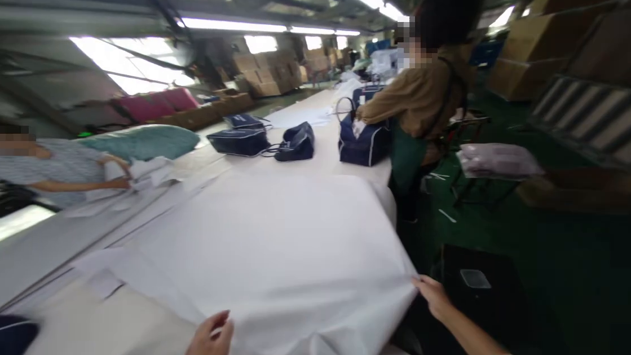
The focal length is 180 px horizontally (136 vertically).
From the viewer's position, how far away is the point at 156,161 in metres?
1.265

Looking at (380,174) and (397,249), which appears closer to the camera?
(397,249)

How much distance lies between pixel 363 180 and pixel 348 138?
32.0 centimetres

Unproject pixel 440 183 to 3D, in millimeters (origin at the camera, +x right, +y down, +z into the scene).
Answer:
(1270, 84, 1735)

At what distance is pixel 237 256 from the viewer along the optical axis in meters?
0.693

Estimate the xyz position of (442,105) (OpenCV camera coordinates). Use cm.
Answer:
(50.0, -37.3, 68.4)

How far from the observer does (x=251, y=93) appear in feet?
21.508

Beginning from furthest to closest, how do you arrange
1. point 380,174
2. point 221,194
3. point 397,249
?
point 221,194, point 380,174, point 397,249

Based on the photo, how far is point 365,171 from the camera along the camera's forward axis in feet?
3.030

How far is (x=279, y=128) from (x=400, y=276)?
1844mm

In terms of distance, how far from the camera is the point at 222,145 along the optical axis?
1.432 metres

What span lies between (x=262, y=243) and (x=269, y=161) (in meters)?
0.801

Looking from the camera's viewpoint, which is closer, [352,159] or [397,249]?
[397,249]

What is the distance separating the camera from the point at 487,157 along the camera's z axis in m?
1.109

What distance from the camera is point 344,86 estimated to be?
190.0 centimetres

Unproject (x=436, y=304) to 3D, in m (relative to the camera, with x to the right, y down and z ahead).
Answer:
(0.268, 0.371, 0.368)

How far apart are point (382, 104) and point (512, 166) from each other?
98.5 centimetres

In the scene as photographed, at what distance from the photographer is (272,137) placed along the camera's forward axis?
68.96 inches

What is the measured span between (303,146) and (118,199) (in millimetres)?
1166

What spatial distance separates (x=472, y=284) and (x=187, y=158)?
2.091 meters

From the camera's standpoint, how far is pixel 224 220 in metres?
0.846

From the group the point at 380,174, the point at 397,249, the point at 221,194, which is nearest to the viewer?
the point at 397,249

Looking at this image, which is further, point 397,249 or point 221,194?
point 221,194
